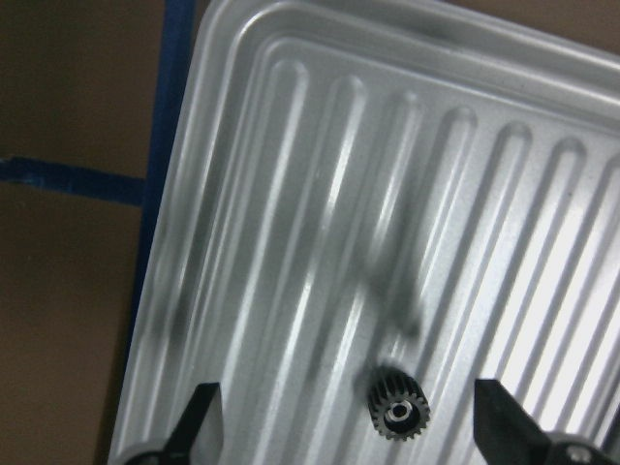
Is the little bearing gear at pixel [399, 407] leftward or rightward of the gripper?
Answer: right
